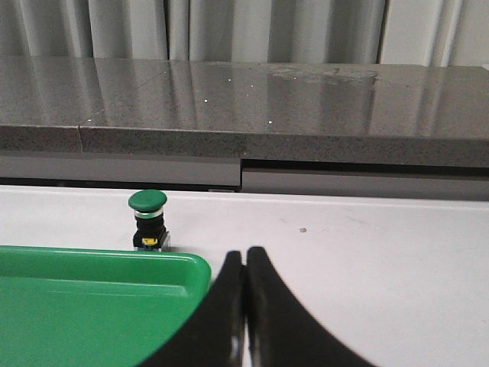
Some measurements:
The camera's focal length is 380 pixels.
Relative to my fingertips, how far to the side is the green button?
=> 10.1 cm to the left.
